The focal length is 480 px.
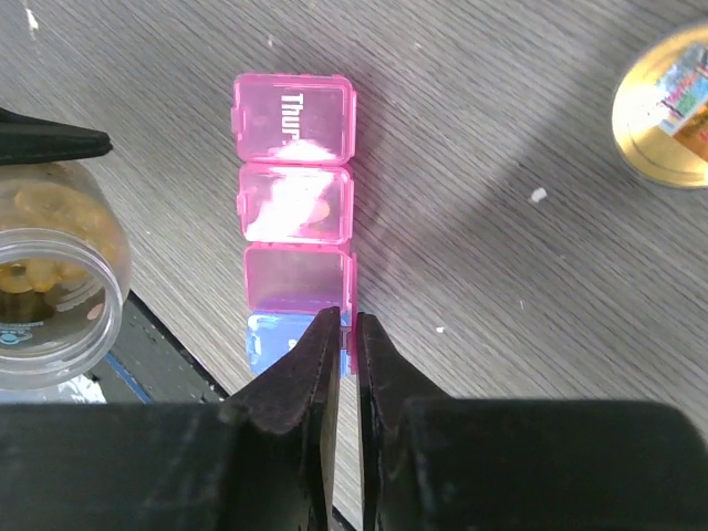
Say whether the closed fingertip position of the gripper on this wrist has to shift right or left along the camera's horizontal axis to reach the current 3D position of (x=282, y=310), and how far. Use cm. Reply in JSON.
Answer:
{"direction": "left", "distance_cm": 2.4}

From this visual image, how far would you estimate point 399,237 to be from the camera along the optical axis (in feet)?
0.59

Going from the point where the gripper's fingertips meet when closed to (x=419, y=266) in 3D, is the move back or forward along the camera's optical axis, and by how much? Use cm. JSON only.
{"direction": "forward", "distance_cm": 2.9}

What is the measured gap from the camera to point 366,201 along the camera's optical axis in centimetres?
18.1

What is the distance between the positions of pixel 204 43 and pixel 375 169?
0.09 meters

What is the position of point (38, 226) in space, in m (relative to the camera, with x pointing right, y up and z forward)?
(-0.079, 0.010, 0.119)

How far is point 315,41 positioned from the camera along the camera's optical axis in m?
0.17

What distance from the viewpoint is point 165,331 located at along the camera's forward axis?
0.28 meters

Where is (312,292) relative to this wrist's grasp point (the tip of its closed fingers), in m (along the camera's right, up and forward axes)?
(-0.013, 0.007, 0.025)

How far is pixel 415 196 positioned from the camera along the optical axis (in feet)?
0.56

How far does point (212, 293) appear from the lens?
0.811 feet

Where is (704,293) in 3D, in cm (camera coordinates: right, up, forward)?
(9.8, -0.8, 13.3)

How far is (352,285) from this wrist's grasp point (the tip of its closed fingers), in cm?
2.4

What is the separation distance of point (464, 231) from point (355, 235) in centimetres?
4.4

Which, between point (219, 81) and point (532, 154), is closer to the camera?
point (532, 154)

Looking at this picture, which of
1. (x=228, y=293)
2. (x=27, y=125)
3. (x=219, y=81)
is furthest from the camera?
(x=228, y=293)

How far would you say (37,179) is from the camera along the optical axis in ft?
0.43

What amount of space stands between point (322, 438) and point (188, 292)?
197mm

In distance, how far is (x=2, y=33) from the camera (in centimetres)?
27.4

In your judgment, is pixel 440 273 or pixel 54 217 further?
pixel 440 273

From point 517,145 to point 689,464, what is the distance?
5.08 inches

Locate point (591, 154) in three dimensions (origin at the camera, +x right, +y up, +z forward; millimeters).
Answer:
(68, 32, 137)

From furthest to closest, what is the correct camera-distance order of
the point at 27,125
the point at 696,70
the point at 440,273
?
the point at 440,273 → the point at 27,125 → the point at 696,70

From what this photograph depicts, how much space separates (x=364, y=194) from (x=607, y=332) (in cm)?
9.5

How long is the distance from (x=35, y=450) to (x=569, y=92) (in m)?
0.15

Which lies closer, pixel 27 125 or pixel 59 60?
pixel 27 125

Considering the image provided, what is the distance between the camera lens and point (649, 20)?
0.12m
